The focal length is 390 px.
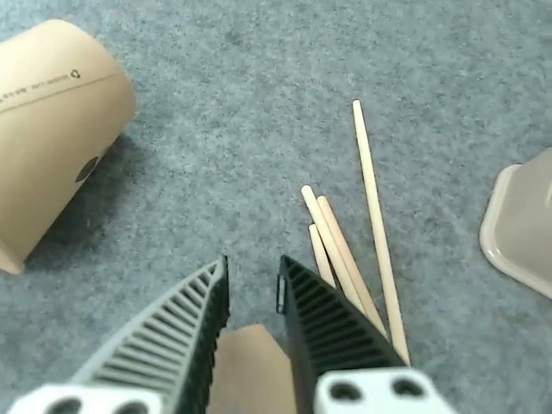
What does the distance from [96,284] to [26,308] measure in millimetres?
32

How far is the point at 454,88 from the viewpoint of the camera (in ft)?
0.853

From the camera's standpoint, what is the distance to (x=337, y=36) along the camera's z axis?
0.261 metres

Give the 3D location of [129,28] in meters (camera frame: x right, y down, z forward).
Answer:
(-0.091, -0.113, 0.243)

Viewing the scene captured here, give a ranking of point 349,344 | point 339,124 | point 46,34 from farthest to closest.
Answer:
point 339,124 > point 46,34 > point 349,344

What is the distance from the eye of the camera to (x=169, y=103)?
8.93 inches

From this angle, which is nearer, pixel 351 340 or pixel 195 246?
pixel 351 340

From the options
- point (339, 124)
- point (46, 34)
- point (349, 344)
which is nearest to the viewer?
point (349, 344)

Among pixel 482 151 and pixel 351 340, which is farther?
pixel 482 151

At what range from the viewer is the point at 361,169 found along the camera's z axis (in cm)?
22.7

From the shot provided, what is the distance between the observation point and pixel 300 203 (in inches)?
8.42

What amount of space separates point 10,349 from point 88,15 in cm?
19.7

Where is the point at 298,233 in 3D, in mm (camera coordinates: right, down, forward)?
(12, 12, 208)

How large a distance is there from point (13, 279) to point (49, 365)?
0.146ft

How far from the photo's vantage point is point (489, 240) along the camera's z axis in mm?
218

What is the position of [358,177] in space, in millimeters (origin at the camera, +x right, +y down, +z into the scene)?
(48, -19, 225)

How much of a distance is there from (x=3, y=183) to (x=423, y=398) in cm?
15.2

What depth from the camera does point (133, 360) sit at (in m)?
0.086

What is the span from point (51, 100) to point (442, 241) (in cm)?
20.3

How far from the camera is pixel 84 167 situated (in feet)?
0.579

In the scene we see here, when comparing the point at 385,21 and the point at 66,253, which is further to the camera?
the point at 385,21

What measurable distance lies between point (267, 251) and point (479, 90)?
184 millimetres

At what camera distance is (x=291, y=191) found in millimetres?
216
